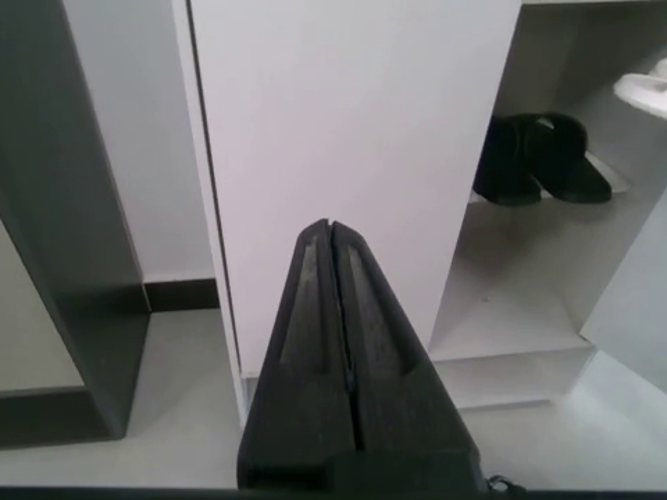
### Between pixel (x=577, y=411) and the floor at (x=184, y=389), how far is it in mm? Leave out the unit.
599

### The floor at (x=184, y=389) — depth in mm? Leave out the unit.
706

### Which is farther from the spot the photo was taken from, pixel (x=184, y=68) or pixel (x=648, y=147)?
pixel (x=648, y=147)

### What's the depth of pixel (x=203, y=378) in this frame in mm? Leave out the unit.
721

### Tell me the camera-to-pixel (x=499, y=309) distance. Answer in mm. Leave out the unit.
676

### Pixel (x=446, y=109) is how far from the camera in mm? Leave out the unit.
384

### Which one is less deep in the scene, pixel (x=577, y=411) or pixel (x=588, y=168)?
pixel (x=588, y=168)

